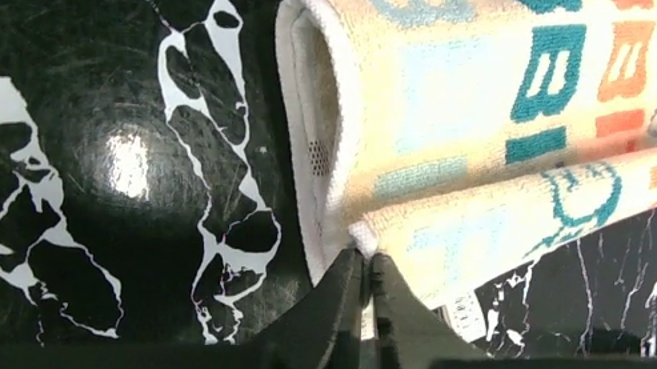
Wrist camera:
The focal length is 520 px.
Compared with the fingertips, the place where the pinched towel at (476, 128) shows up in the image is higher.
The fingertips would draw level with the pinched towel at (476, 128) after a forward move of 2in.
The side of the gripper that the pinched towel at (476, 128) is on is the right.
